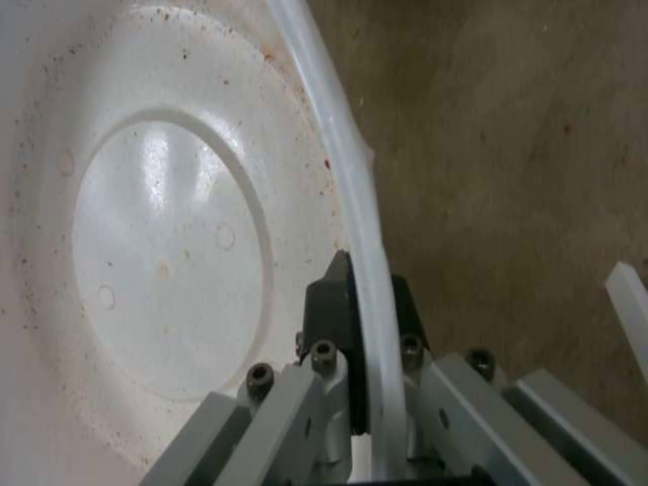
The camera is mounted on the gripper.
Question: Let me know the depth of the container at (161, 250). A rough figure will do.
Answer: 183 mm.

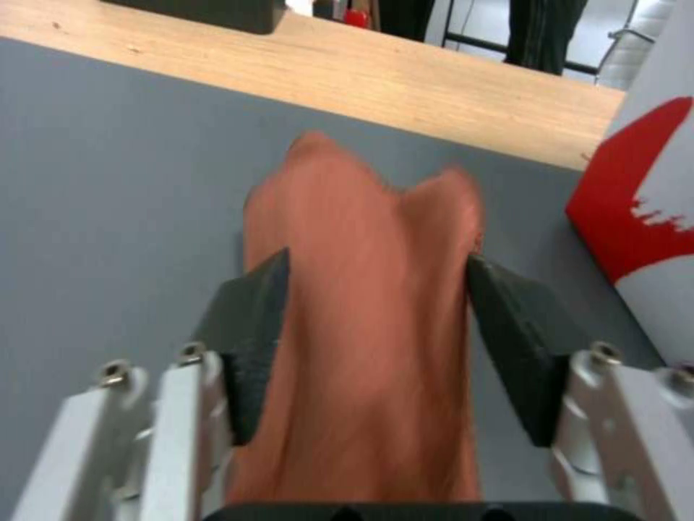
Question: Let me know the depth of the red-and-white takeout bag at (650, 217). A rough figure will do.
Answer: 221 mm.

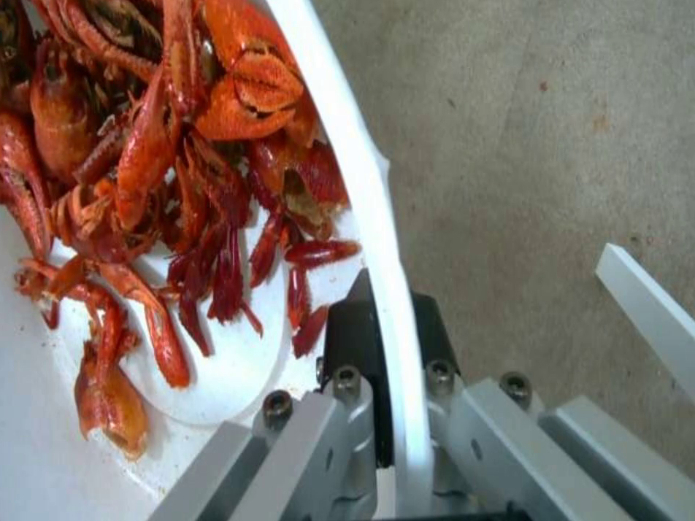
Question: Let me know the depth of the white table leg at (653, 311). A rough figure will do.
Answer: 492 mm.

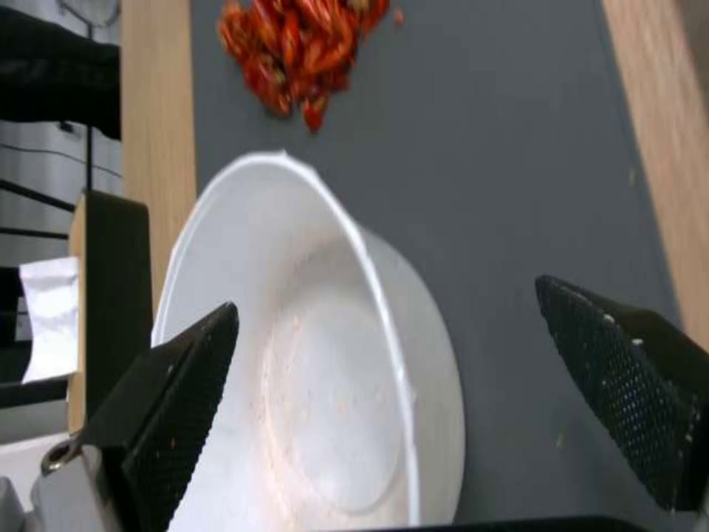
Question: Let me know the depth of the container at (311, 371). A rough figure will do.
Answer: 296 mm.

